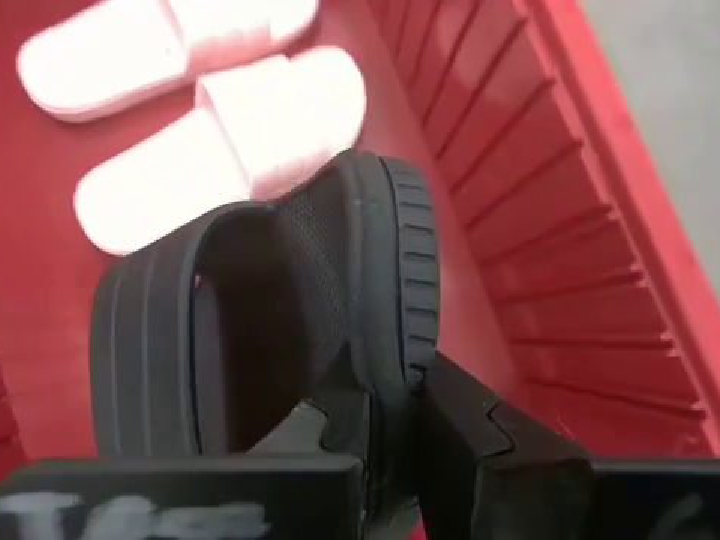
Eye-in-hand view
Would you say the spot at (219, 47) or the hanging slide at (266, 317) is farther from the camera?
The spot at (219, 47).
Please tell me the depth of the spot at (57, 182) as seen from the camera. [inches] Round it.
16 in.
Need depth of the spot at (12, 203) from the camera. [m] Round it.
0.39 m.
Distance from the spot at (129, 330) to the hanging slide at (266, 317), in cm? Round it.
4 cm.
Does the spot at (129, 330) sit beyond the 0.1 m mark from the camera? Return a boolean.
True
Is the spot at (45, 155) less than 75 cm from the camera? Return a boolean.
True
